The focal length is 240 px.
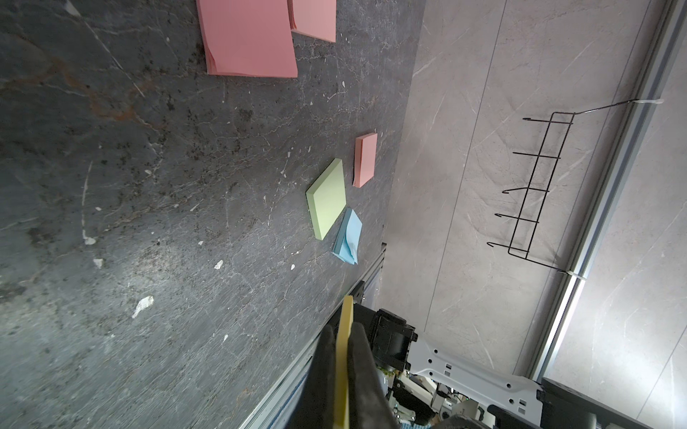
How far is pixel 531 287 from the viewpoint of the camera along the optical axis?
641 mm

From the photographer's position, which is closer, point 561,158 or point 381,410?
point 381,410

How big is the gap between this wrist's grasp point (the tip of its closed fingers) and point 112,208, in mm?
128

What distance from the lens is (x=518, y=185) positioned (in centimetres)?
61.6

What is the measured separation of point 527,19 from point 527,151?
0.29 meters

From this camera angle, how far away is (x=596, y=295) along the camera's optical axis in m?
0.58

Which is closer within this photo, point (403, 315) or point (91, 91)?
point (91, 91)

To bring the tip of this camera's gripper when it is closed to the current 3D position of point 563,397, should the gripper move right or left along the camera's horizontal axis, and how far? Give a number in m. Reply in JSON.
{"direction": "right", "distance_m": 0.309}

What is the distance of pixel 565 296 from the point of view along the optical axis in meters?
0.59

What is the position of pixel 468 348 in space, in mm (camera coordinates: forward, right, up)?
(742, 388, -416)

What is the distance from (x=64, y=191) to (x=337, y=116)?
0.26 metres

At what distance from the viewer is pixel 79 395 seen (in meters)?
0.13

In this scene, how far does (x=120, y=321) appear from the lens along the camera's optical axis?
0.14 m

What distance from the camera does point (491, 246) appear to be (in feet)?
2.19

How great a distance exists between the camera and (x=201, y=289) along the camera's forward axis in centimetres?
17.9

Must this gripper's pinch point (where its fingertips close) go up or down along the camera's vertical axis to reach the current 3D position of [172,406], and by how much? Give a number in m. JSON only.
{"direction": "down", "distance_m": 0.090}

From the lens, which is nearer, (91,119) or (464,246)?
(91,119)

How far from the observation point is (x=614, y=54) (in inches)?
19.96

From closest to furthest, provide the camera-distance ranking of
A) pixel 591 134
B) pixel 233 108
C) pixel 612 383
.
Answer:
1. pixel 233 108
2. pixel 591 134
3. pixel 612 383

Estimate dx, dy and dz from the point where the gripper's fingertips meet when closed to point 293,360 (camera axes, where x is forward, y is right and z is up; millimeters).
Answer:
(255, -72, -162)

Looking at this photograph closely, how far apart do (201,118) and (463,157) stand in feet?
2.19

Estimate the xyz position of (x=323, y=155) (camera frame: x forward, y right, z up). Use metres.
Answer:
(0.302, -0.023, 0.059)

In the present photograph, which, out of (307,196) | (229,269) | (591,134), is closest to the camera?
(229,269)

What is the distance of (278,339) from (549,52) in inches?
30.73

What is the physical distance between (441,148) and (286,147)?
0.57 meters

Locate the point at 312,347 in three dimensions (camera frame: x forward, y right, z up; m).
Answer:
(0.407, -0.051, -0.226)

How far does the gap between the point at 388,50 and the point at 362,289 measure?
48.7cm
